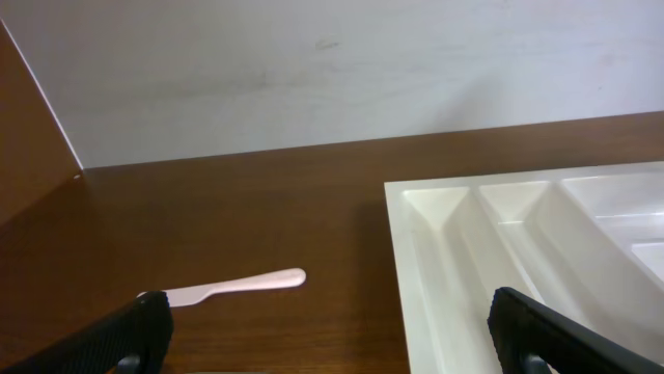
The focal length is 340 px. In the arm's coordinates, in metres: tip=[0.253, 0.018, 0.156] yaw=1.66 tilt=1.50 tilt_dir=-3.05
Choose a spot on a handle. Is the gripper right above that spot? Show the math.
Handle: pixel (284, 278)
Spot straight below the gripper: below the picture
Offset right in the picture ≈ -0.066 m
Offset up in the picture ≈ 0.177 m
Picture right, in the arm's axes = (cos(yaw), sin(yaw)) = (cos(1.66), sin(1.66)) = (-0.089, 0.996)
Picture up, in the arm's axes = (-sin(yaw), cos(yaw)) = (-0.996, -0.089)
Move = offset right × picture right + offset up × picture up = -0.066 × (-0.089, 0.996) + 0.177 × (-0.996, -0.089) = (-0.170, -0.081) m
New position = tip + move = (0.253, 0.018) + (-0.170, -0.081) = (0.083, -0.063) m
Distance to move = √((-0.170)² + (-0.081)²) = 0.188 m
Lined up (within 0.02 m)? 0.188 ≥ 0.02, so no
